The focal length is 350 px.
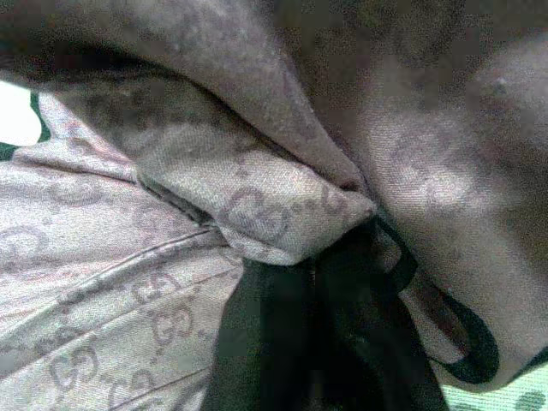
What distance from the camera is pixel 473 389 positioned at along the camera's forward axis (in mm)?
80

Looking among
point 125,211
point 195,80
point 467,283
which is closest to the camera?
point 195,80

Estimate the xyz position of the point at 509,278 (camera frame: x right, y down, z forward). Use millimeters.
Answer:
(50, 16, 74)

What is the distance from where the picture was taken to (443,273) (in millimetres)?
79

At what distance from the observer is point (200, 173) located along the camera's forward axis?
0.203 ft

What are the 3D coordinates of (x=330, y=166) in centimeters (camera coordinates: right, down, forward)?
(1.2, -0.7, 7.1)

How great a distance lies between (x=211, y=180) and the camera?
0.062m

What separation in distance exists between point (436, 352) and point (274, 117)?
0.068m

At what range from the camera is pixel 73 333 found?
9.1 centimetres

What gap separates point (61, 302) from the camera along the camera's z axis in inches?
3.58

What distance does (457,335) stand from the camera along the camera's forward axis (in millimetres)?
84

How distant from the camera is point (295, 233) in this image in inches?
2.49

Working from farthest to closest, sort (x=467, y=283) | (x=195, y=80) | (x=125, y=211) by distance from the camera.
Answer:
1. (x=125, y=211)
2. (x=467, y=283)
3. (x=195, y=80)

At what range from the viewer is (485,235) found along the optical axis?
7.1 cm

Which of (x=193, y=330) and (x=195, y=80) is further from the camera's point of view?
(x=193, y=330)

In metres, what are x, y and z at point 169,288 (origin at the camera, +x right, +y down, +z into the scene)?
(-0.028, 0.023, 0.092)

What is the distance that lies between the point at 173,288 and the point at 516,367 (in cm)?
8.3

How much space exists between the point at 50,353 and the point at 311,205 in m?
0.081

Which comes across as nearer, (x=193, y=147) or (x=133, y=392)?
(x=193, y=147)

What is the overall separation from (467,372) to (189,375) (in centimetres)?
6.8

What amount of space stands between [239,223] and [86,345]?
6.0cm
